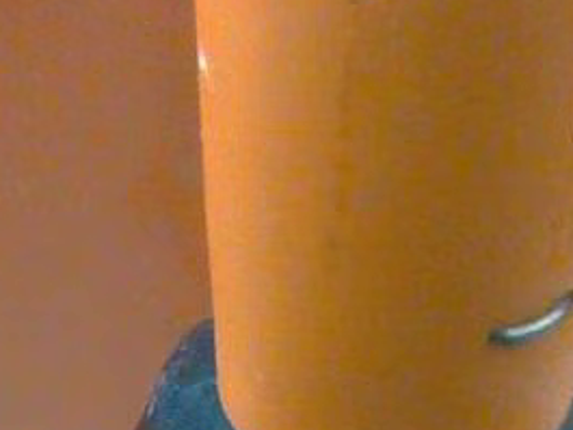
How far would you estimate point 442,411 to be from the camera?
5.4 centimetres

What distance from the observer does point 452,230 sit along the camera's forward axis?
0.179 ft

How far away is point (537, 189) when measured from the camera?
55mm

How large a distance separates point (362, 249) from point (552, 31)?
0.016 meters

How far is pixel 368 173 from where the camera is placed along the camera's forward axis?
0.176ft

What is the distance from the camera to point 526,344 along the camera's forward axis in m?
0.055

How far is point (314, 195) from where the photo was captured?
0.055 meters

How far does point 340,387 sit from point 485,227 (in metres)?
0.013

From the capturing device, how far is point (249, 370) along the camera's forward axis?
0.057 meters

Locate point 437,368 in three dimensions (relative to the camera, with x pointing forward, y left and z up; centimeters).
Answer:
(5.4, -0.9, -1.0)

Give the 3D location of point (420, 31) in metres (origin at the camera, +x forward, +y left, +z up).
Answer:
(0.049, -0.007, 0.010)

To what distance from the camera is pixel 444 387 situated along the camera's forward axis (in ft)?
0.177

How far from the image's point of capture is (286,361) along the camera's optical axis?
0.055m

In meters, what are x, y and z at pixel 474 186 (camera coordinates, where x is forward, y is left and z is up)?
(0.054, -0.011, 0.002)
